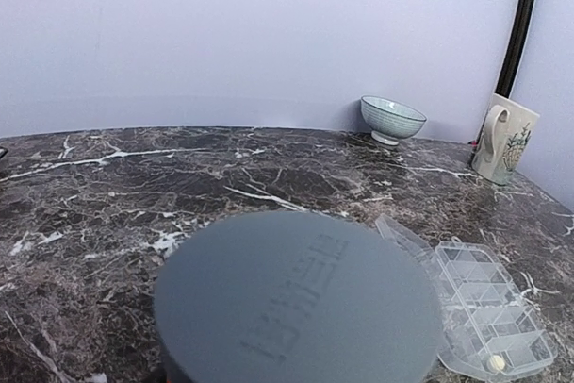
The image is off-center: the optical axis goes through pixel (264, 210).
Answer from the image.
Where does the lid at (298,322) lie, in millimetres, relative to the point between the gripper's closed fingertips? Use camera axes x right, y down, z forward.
(3, -35, -39)
